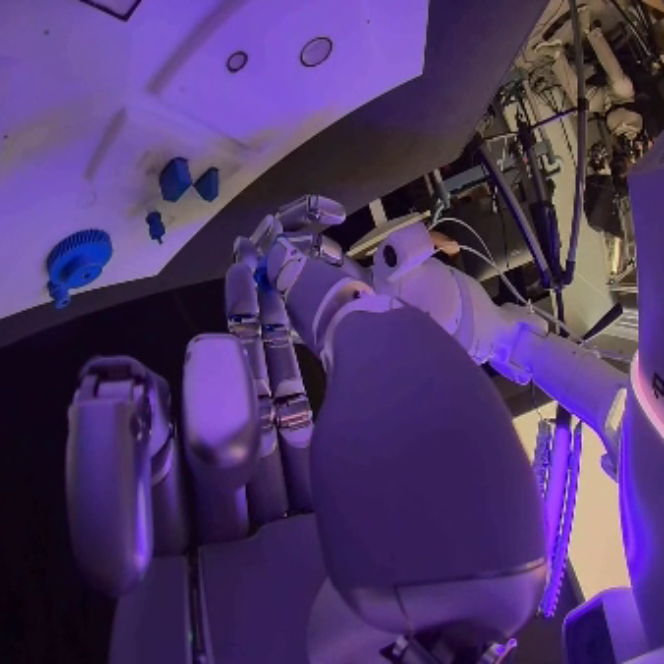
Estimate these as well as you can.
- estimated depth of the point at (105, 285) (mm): 255
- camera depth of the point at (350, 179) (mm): 430
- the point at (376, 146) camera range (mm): 341
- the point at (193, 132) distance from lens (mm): 144
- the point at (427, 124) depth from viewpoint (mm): 331
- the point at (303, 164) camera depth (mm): 298
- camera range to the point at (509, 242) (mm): 1359
